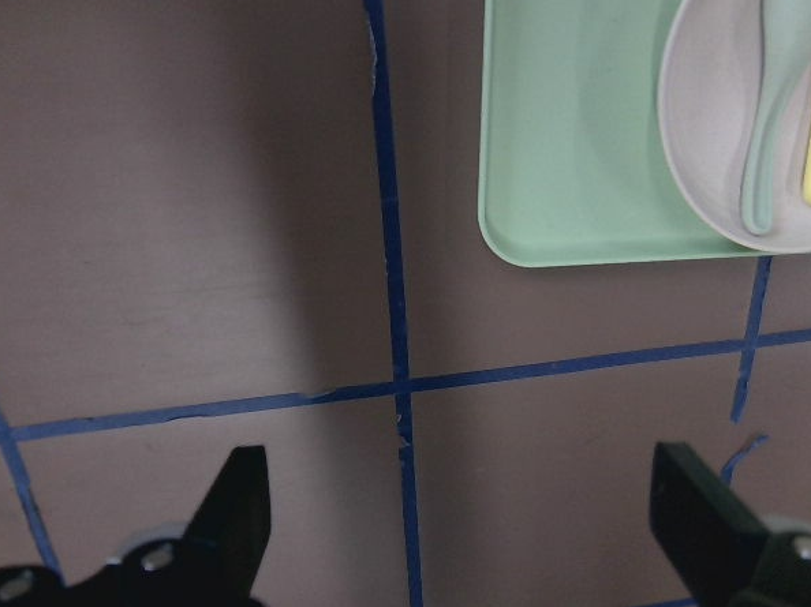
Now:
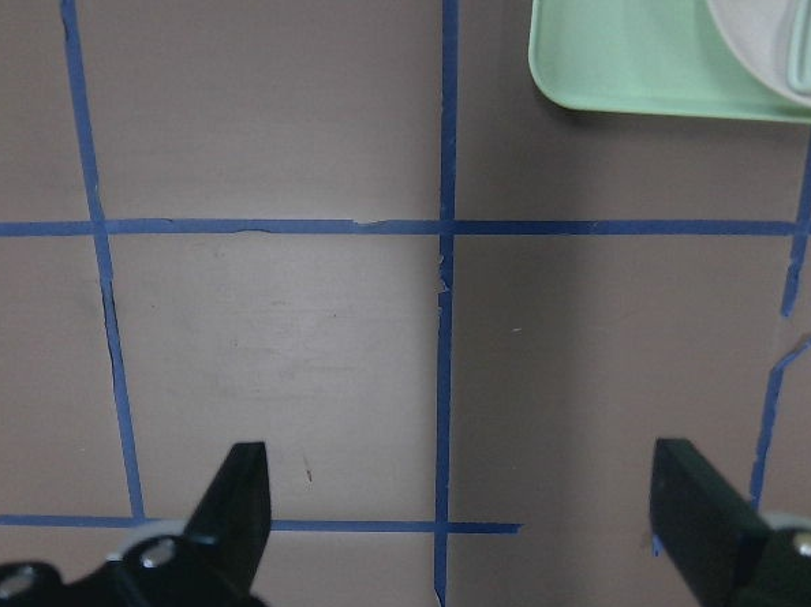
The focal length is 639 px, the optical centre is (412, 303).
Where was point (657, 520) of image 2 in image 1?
on the gripper
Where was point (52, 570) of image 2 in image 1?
on the gripper
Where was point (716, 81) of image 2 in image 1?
[668, 220]
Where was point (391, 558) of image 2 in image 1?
out of view
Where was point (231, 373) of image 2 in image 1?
hidden
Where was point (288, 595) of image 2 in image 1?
out of view
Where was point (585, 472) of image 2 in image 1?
[554, 581]
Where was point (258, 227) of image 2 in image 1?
[194, 413]
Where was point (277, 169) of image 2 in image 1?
[208, 354]
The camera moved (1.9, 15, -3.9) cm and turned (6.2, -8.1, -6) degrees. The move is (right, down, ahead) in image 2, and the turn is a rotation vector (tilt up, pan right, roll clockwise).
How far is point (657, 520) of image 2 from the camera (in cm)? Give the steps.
In image 1: it moves with the camera, so can't triangulate
Estimated depth ≈ 14.2 cm
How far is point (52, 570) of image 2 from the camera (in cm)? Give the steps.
In image 1: it moves with the camera, so can't triangulate
Estimated depth ≈ 9.8 cm
